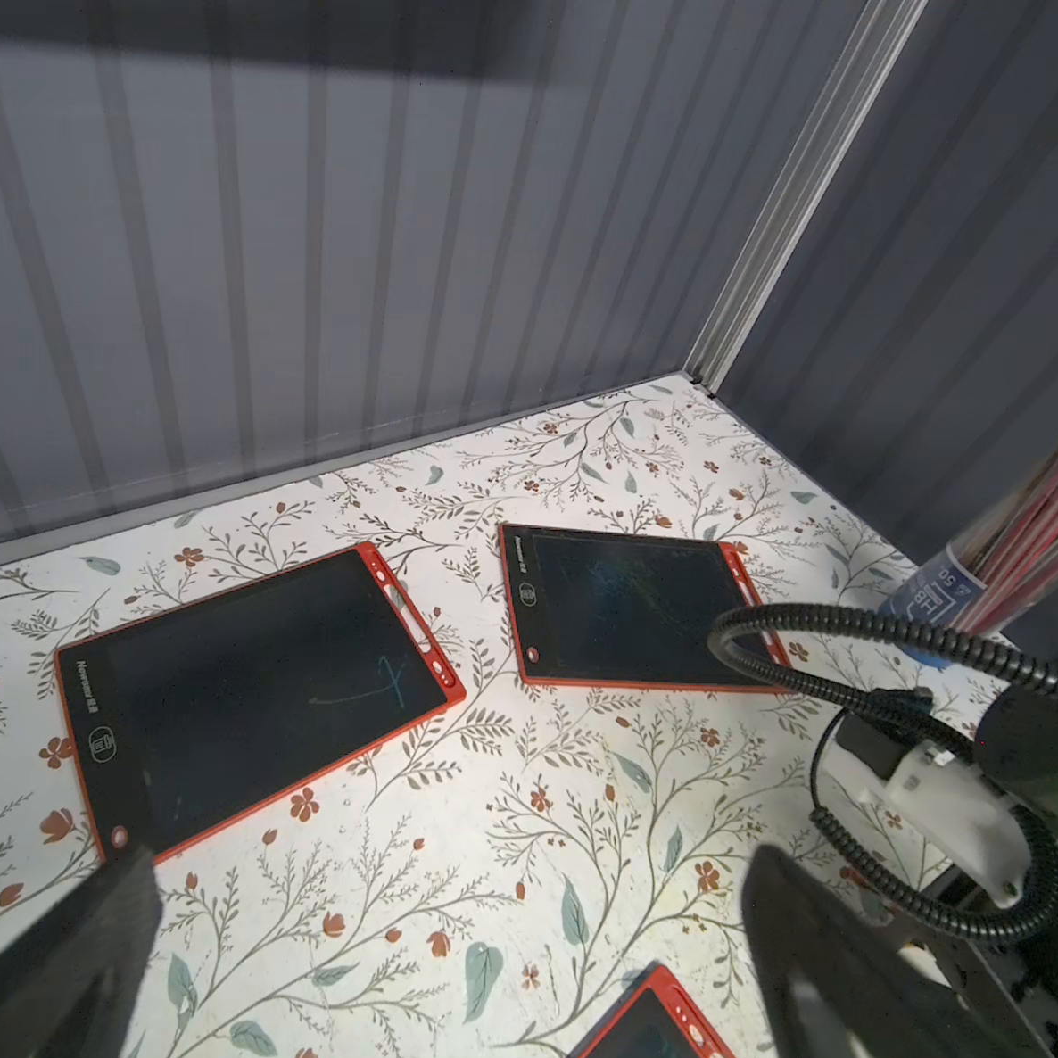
1. In the real world, how wide is the tablet @ x=241, y=693, in centimetres? Number only.
13.9
2. Range to the tablet @ x=241, y=693, in centimetres? Number only.
37.7
